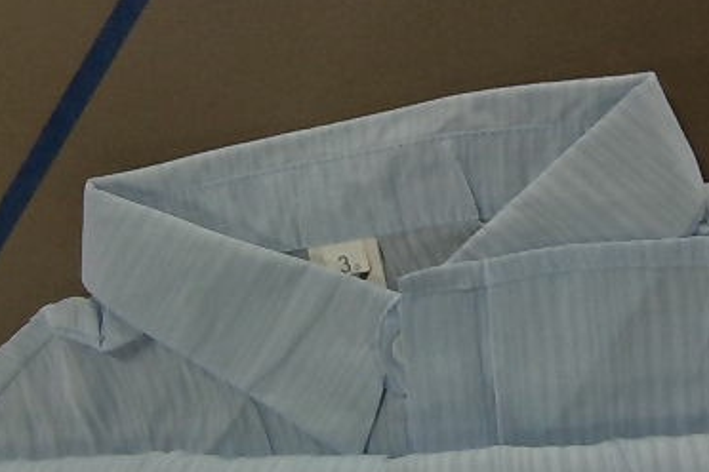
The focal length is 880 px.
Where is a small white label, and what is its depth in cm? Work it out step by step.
Location: (355, 257)
Edge pixels: (311, 260), (380, 260)
Size in the image = 380 − 311 = 69 px
Actual size ≈ 2.4 cm
Depth = focal length × actual size ÷ size in the image = 880 × 2.4 ÷ 69 = 30.6 cm
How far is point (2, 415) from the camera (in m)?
0.33
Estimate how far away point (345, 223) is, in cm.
30.3
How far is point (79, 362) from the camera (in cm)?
32.1
